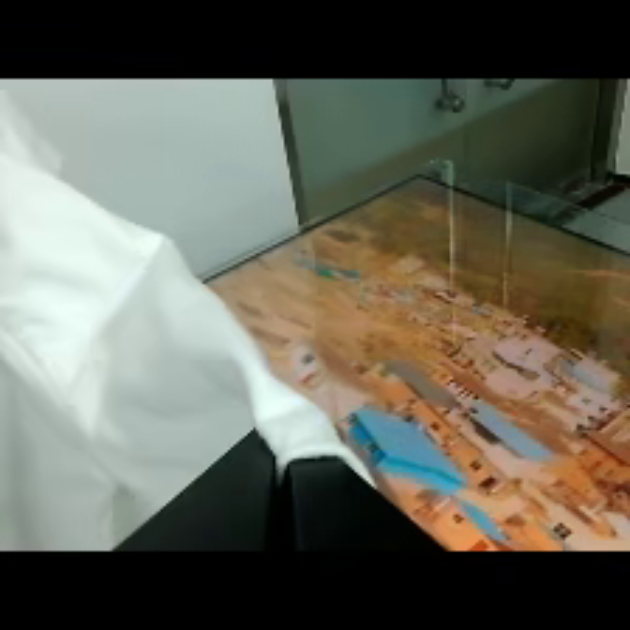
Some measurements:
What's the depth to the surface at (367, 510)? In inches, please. 5.3 inches
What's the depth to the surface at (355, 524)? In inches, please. 5.1 inches
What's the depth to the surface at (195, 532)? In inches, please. 5.0 inches
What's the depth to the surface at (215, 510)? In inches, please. 5.2 inches
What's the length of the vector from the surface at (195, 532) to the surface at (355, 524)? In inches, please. 1.3 inches
